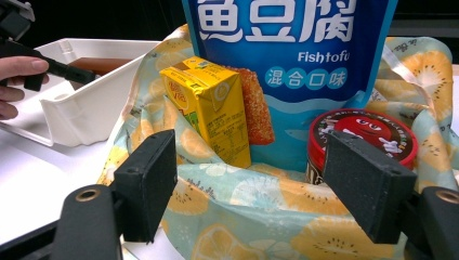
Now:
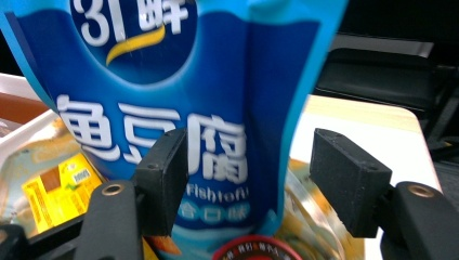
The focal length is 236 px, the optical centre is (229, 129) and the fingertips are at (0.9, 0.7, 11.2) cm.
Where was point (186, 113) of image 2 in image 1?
out of view
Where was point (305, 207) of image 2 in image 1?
[397, 72]
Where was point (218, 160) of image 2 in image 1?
[331, 20]
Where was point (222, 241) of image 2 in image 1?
[318, 113]
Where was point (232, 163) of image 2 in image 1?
[343, 19]
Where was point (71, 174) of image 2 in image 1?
[196, 64]
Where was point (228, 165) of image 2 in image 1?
[340, 22]
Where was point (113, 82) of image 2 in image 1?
out of view
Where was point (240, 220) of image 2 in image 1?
[338, 87]
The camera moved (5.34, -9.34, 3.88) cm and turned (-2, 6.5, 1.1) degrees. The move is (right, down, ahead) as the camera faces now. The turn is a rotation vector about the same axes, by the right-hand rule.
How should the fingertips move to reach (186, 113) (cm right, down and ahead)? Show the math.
Match in image 1: out of view, so can't triangulate
Estimated depth ≈ 11.8 cm
Right of the camera = (x − centre x) × depth ÷ focal length = (186 − 229) × 11.8 ÷ 236 = -2.2 cm
Down from the camera = (y − centre y) × depth ÷ focal length = (113 − 129) × 11.8 ÷ 236 = -0.8 cm
Offset = (right, down, depth) − fingertips = (-2.2, -0.8, 11.8) − (0.9, 0.7, 11.2) = (-3.1, -1.5, 0.6) cm
Between the fingers? maybe
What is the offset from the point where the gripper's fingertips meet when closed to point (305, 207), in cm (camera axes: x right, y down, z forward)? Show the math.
Match in image 1: (397, 72)
Lens distortion: small
Without the rotation = (397, 72) rotated by (2, -6.5, -1.1) degrees = (360, 65)
Shift in y = 65 − 207 = -142 px
Pixels from centre = 65 − 129 = -64 px
Depth = (focal length × move down − pixels from centre × move ahead) ÷ shift = (236 × (-9.34) − (-64) × 3.88) ÷ (-142) = (-2204.24 − (-248.32)) ÷ (-142) = -1955.92 ÷ (-142) = 13.8 cm
Right of the camera = (x − centre x) × depth ÷ focal length = (305 − 229) × 13.8 ÷ 236 = 4.4 cm
Down from the camera = (y − centre y) × depth ÷ focal length = (207 − 129) × 13.8 ÷ 236 = 4.6 cm
Offset = (right, down, depth) − fingertips = (4.4, 4.6, 13.8) − (0.9, 0.7, 11.2) = (3.5, 3.9, 2.6) cm
Between the fingers? no
